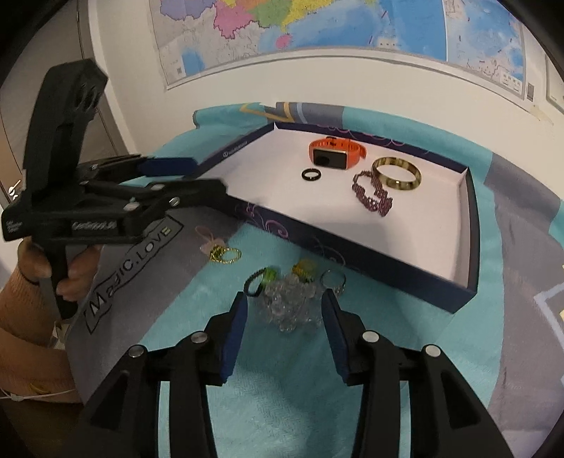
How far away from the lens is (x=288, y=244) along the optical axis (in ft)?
0.590

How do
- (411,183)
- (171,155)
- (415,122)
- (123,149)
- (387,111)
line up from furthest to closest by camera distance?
(123,149) > (171,155) > (387,111) > (415,122) > (411,183)

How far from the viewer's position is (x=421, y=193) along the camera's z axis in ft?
0.648

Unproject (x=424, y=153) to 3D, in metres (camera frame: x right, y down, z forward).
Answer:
(0.175, -0.112, 0.209)

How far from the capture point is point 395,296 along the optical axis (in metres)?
0.135

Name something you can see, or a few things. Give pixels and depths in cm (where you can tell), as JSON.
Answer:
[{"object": "black ring", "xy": [312, 174]}, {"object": "orange watch", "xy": [331, 155], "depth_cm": 23.1}, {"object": "gold bangle", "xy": [396, 173]}, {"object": "purple bead bracelet", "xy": [373, 195]}, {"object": "clear bead bracelet", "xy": [292, 313]}, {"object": "green stone", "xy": [271, 274], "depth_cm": 15.1}]

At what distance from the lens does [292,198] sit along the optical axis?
0.217 metres

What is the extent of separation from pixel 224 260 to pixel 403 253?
149mm

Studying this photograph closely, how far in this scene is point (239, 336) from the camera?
0.094 m

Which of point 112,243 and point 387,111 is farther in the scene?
point 387,111

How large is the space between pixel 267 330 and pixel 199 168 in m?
0.207

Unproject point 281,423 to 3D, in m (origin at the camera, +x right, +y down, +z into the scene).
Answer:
(-0.001, 0.103, 0.093)

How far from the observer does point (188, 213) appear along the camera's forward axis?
23.1 centimetres

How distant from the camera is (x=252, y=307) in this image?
14.7cm

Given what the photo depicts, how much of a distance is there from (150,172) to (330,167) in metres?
0.198

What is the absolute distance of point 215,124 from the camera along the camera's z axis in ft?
1.580

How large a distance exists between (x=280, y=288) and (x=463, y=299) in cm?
12.4

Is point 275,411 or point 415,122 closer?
point 275,411
